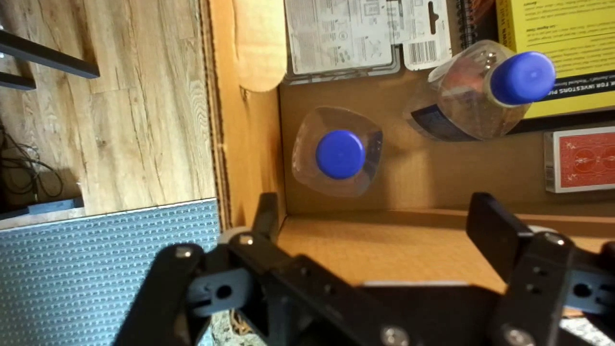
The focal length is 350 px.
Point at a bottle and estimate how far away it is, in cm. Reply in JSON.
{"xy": [490, 82], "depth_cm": 22.5}
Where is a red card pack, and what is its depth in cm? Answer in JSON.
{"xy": [579, 149], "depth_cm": 37.1}
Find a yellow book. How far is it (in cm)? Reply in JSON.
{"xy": [560, 28], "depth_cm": 34.2}
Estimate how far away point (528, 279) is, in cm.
9.0
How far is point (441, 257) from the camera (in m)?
0.22
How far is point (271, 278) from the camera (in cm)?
9.3
